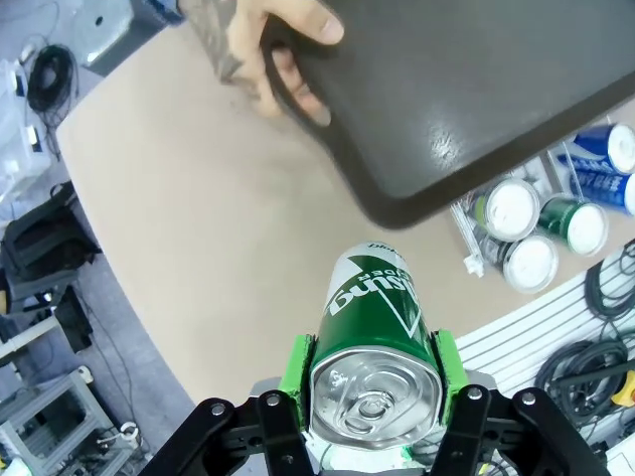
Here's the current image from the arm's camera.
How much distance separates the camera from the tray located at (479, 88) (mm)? I'd say 275 mm.
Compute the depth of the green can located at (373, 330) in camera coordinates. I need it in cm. I'd estimate 11.9 cm.
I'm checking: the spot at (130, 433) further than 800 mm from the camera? Yep
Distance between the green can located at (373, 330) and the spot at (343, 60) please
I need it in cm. That's roughly 24.8 cm.
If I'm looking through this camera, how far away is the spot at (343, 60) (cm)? Depth: 28.7 cm.
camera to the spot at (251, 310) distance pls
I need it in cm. The spot at (251, 310) sits about 51.5 cm away.
